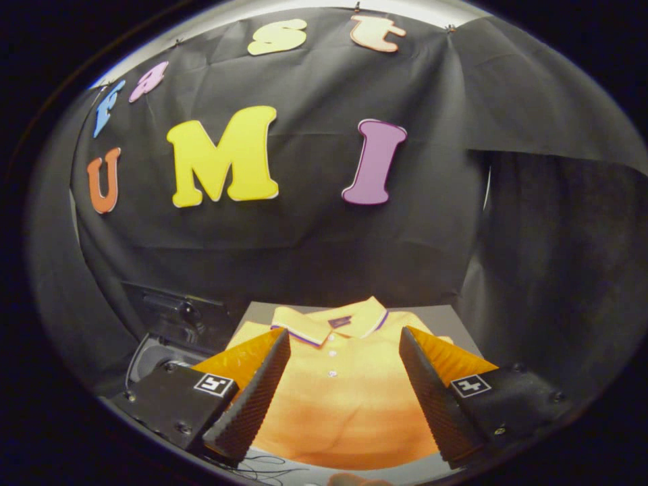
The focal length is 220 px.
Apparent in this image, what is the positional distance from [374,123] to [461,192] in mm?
331

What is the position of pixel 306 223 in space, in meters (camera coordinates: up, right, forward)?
(0.065, -0.052, 0.642)

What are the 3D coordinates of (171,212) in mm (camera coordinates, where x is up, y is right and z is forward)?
(118, -532, 606)

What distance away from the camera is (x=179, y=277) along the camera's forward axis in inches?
28.82

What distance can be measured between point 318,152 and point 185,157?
1.376 ft

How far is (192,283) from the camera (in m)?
0.74

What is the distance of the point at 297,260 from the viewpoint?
0.70 metres

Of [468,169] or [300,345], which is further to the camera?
[468,169]

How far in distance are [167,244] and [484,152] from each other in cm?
110.7

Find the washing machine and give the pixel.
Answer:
[165, 337]

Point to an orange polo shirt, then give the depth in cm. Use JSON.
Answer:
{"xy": [344, 399], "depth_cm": 15.7}

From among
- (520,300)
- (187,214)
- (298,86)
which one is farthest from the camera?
(187,214)

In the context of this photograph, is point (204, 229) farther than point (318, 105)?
Yes

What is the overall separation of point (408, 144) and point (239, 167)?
1.587 ft

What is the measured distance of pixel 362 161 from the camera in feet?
1.82

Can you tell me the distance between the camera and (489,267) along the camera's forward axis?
1.572ft

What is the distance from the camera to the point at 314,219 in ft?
2.09

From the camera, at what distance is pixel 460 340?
232 mm

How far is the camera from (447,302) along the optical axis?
0.61 m
